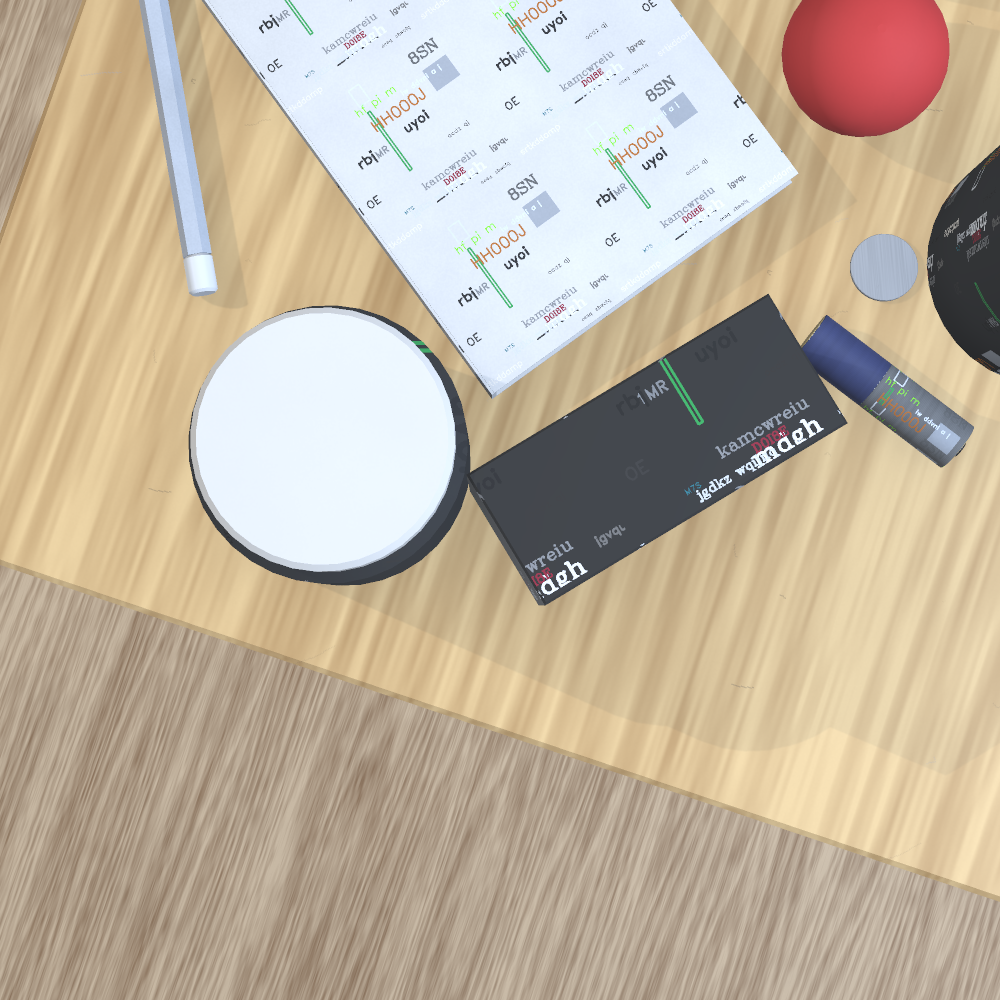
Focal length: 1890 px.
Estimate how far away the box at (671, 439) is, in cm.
58.2
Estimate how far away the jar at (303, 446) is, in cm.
58.9
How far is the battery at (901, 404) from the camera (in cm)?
65.3
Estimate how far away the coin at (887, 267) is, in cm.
67.7
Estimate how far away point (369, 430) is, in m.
0.57
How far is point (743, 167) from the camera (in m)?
0.66
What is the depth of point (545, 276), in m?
0.66
